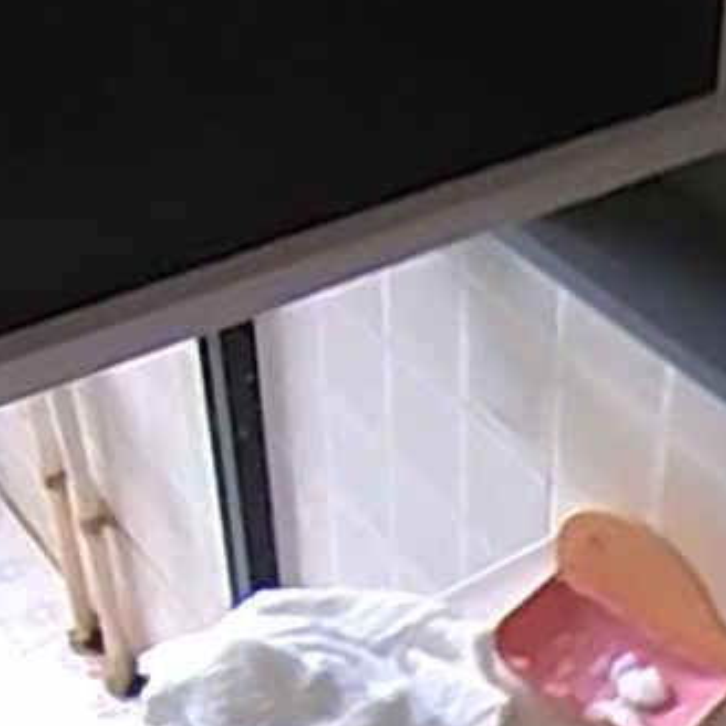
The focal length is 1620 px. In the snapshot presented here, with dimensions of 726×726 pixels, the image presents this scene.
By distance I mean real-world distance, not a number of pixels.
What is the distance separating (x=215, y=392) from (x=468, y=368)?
0.392m

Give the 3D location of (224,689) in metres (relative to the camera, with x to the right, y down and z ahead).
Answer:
(-0.070, 0.166, 0.816)

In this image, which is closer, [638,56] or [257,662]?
[638,56]

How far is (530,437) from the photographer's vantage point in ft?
3.319

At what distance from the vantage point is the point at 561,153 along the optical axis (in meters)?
0.524

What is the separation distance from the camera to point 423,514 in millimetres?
1131

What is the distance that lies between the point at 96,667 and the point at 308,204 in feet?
5.841

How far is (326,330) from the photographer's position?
1.139 meters

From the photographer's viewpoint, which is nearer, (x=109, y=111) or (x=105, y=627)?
(x=109, y=111)

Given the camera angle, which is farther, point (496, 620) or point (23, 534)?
point (23, 534)

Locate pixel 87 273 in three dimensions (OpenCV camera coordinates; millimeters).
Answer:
(-87, -28, 519)

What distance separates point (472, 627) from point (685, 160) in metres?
0.405

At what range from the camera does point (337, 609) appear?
2.964ft

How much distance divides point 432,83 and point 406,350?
2.025ft

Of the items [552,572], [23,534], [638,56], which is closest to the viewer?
[638,56]

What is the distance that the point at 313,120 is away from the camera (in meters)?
0.461

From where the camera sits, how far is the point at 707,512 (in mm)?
857

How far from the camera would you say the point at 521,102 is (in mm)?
504

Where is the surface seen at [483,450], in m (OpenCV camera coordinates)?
(0.079, 0.057, 1.054)

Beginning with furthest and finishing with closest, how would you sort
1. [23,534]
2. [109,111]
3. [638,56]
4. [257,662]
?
[23,534] → [257,662] → [638,56] → [109,111]

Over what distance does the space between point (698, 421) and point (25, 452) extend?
1329mm

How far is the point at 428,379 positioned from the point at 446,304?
0.072 meters

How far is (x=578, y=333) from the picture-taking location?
92.9 cm
